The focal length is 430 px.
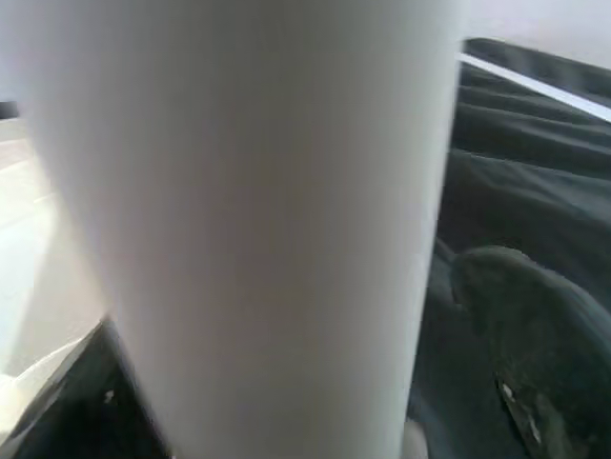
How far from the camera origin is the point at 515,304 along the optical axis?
7.5 cm

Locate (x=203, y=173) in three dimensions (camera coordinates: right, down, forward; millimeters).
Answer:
(-12, -7, 50)

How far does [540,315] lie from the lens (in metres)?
0.070

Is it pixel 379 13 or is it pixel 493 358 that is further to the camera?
pixel 493 358

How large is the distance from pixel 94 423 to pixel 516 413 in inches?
2.63

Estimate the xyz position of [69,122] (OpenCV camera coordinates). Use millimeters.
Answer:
(-29, -13, 52)

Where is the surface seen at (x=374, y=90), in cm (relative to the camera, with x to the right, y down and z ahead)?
(0.8, -1.6, 4.9)

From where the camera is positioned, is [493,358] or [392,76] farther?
[493,358]

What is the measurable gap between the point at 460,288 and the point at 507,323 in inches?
0.58

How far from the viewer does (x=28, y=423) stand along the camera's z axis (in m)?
0.056

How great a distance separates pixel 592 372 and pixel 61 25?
0.266 feet

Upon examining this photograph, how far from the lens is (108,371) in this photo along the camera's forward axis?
6.3cm

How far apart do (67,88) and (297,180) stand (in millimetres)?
29

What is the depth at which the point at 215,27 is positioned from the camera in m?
0.044

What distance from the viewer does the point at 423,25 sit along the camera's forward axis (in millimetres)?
50

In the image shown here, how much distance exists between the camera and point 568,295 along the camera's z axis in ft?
0.221

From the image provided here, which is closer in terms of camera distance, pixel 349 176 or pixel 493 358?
pixel 349 176

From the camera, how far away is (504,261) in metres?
0.079

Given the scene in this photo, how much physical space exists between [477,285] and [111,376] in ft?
0.219

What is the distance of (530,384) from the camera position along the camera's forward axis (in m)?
0.069

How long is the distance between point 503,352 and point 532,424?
12mm
